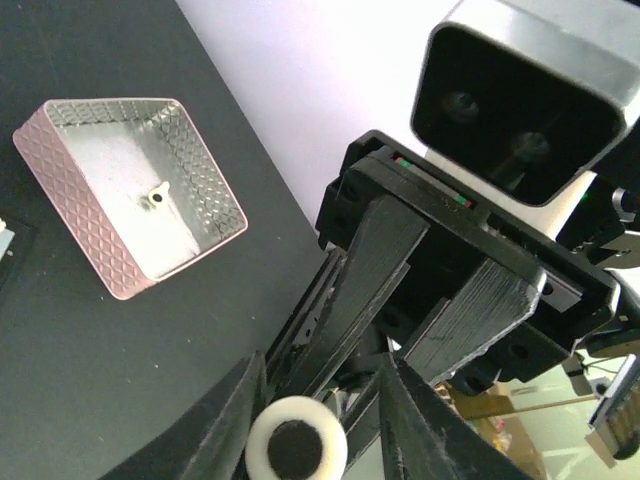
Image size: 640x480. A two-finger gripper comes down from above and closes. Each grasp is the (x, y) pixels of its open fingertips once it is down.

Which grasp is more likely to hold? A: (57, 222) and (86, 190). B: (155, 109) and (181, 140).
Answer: A

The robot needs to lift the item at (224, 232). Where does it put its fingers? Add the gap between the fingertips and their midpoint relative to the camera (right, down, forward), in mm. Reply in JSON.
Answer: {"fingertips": [[65, 95], [89, 139]], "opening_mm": 46, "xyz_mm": [-230, -118, 366]}

